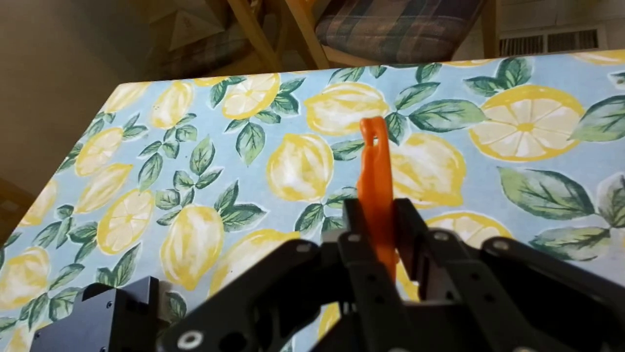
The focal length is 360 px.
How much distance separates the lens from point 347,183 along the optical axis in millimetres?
309

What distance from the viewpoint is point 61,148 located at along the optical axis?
1253 mm

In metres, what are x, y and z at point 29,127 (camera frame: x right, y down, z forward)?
(-0.926, -0.167, 1.160)

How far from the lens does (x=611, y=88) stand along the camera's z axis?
0.269 metres

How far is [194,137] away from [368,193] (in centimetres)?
31.2

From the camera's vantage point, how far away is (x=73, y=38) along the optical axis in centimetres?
124.6

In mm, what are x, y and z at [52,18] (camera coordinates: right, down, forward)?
(-867, -530, 1184)

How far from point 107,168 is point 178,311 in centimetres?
24.6

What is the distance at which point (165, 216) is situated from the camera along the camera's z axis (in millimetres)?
369

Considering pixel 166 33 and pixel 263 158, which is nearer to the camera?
pixel 263 158

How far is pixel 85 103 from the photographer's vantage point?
130.6cm

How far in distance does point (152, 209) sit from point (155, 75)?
36.91 inches

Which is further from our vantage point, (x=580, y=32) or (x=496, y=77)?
(x=580, y=32)

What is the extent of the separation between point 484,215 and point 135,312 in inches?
10.88

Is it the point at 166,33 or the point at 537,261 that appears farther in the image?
the point at 166,33

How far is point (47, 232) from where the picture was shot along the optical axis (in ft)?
1.411

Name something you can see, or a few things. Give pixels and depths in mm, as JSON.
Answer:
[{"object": "orange-handled utensil", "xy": [377, 181], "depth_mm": 165}]

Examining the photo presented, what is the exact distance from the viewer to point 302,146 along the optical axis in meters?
0.351
